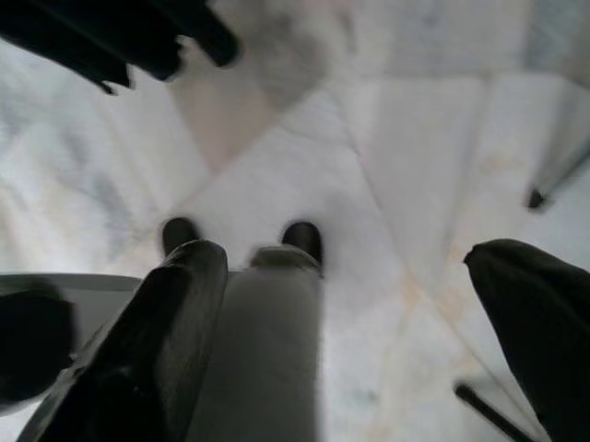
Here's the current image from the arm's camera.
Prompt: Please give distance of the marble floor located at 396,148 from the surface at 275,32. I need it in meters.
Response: 0.254 m

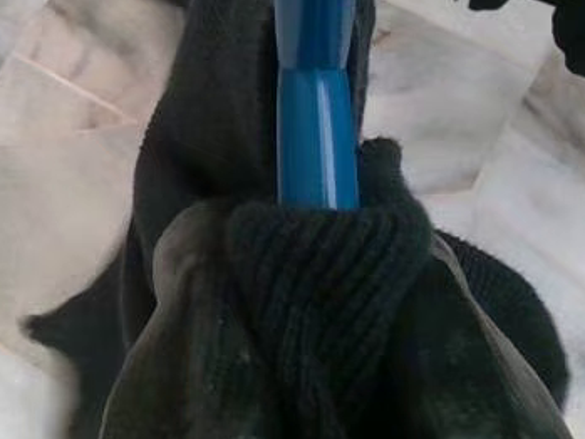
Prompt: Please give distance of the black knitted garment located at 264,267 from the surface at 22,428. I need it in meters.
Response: 0.700 m

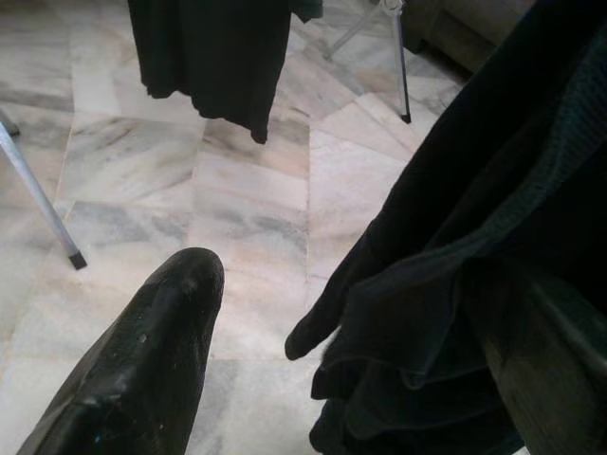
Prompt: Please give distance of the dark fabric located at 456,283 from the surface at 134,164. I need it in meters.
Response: 1.007 m

